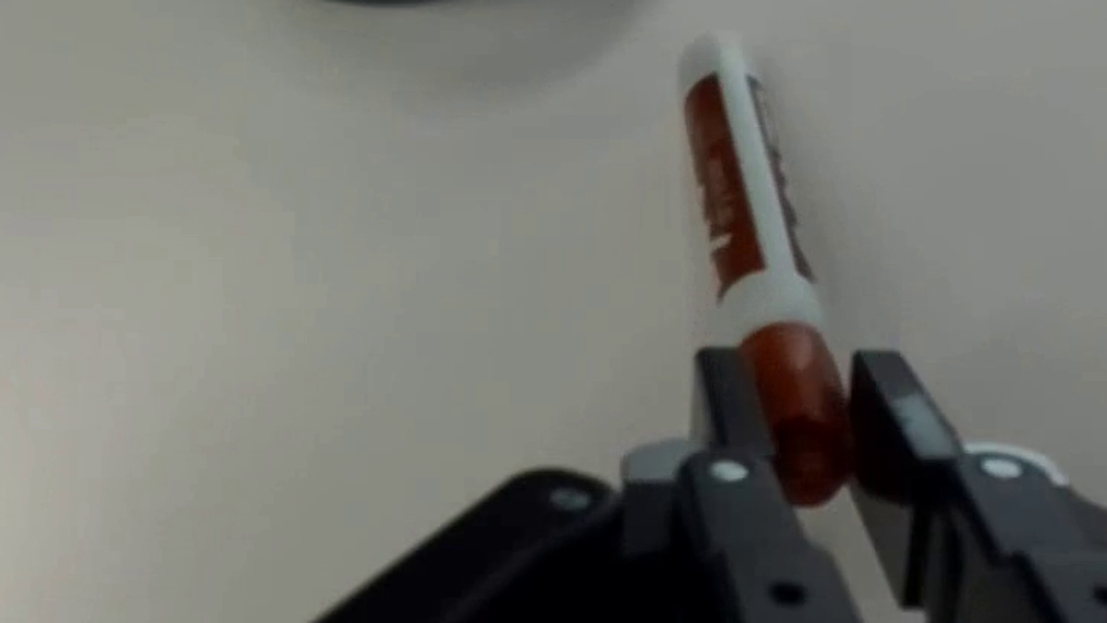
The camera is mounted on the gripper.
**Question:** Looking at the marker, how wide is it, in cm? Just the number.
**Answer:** 1.6

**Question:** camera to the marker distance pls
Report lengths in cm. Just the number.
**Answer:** 19.0

